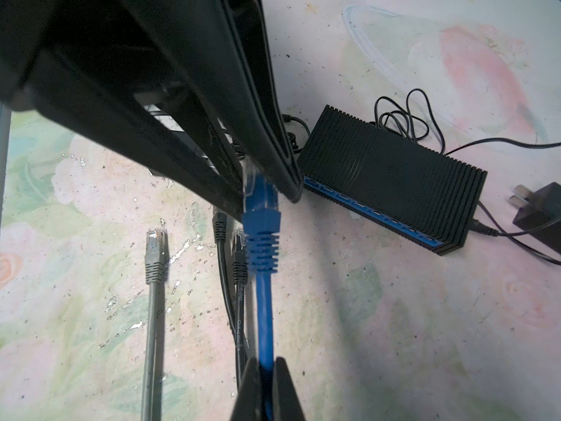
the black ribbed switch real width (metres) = 0.071
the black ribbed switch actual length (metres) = 0.139
